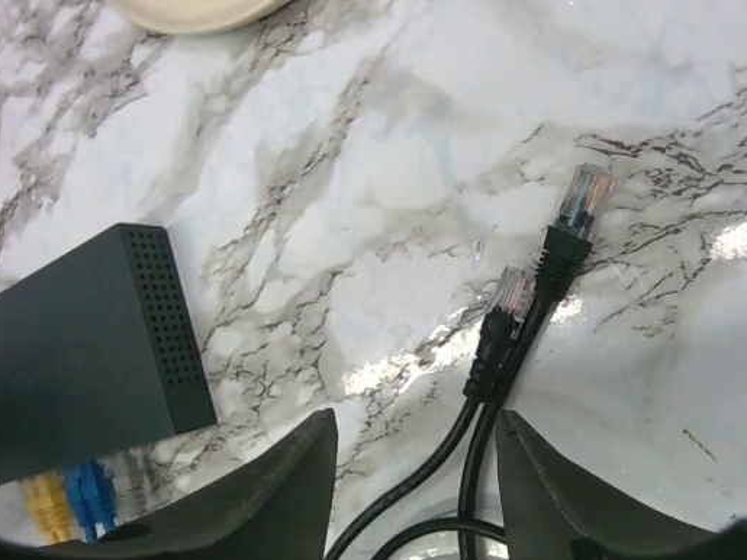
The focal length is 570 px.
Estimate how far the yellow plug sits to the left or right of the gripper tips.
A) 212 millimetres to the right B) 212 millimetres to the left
B) 212 millimetres to the left

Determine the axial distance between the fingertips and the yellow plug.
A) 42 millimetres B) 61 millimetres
B) 61 millimetres

